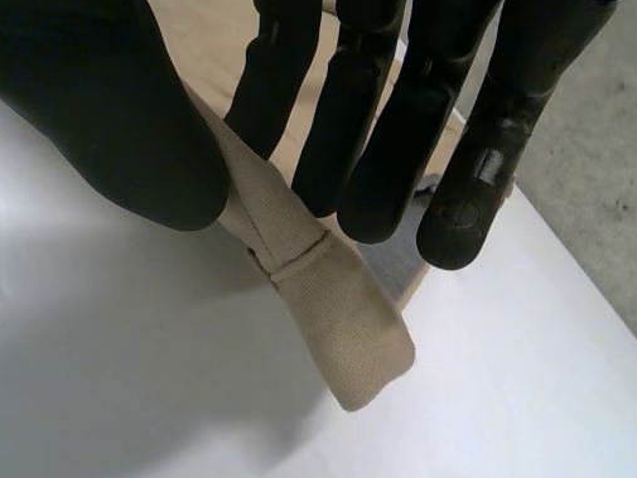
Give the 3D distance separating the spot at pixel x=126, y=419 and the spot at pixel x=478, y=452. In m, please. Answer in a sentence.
Measured in 3D, the distance from the spot at pixel x=126, y=419 to the spot at pixel x=478, y=452 is 0.169 m.

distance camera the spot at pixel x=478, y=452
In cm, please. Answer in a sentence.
Along the camera's viewing axis, the spot at pixel x=478, y=452 is 23.2 cm out.

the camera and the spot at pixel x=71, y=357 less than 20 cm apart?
Yes.

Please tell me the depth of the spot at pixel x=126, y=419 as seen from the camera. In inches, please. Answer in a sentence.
In camera coordinates, the spot at pixel x=126, y=419 has a depth of 5.2 in.

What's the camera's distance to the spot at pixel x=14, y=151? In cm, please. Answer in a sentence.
The range from the camera to the spot at pixel x=14, y=151 is 16.1 cm.

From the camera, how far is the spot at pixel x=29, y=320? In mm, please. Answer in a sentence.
The estimated depth of the spot at pixel x=29, y=320 from the camera is 132 mm.

